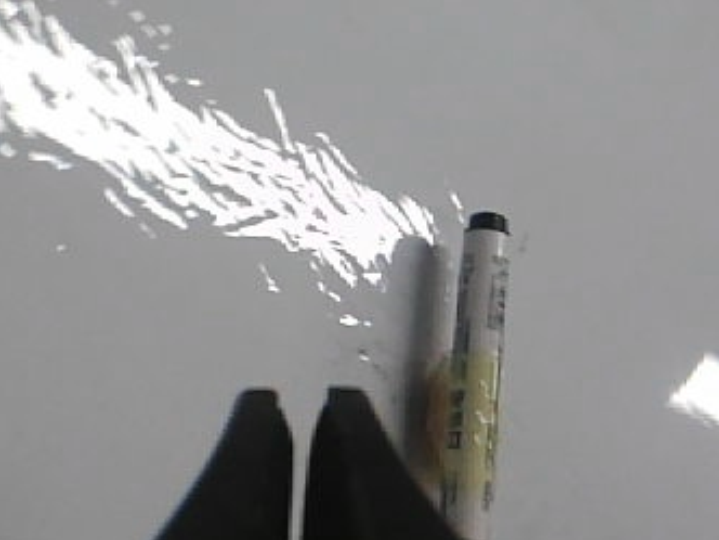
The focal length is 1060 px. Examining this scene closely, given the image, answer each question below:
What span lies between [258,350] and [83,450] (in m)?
0.063

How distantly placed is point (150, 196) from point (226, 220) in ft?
0.087

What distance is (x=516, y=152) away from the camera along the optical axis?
416 millimetres

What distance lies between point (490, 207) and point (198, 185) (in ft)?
0.402

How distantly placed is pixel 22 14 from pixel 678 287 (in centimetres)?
28.7

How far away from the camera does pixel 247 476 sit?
93 millimetres

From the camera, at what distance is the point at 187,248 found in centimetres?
32.6

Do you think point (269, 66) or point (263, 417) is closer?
point (263, 417)

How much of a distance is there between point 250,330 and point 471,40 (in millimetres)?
156

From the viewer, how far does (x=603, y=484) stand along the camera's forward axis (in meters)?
0.409

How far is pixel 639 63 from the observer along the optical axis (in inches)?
18.48

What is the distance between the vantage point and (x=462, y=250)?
1.280ft

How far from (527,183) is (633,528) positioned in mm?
132

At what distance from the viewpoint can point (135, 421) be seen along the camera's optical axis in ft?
1.010

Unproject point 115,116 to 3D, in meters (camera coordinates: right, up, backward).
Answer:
(-0.074, 0.047, -0.320)

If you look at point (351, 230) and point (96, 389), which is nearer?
point (96, 389)

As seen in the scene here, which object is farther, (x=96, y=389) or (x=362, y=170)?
(x=362, y=170)

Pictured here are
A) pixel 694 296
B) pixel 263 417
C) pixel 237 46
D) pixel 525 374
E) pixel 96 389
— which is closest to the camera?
pixel 263 417

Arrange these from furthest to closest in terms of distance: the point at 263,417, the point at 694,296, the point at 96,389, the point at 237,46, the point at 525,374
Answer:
the point at 694,296 > the point at 525,374 > the point at 237,46 > the point at 96,389 > the point at 263,417

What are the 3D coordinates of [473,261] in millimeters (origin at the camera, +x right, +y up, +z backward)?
(38, 3, -362)

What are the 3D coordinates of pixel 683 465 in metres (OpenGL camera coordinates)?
(0.126, -0.075, -0.435)

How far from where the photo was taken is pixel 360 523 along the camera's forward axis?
8.7 cm

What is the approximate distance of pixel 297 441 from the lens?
3.93 inches
